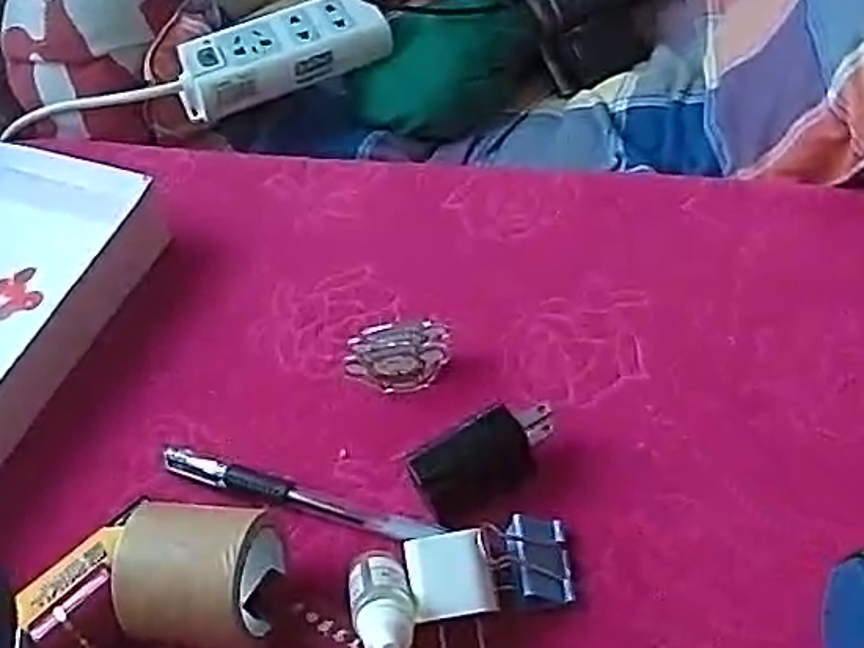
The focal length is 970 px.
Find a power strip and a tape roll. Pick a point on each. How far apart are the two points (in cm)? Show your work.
Power strip: at (300, 44), depth ≈ 57.7 cm
Tape roll: at (187, 563), depth ≈ 31.3 cm
Gap in the image plane ≈ 23.6 cm
Depth gap = 57.7 - 31.3 = 26.4 cm
Total distance = sqrt(gap in the image plane^2 + depth gap^2) = sqrt(23.6^2 + 26.4^2) = 35.4 cm
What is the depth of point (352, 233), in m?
0.481
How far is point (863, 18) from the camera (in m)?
0.391
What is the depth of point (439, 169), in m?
0.502
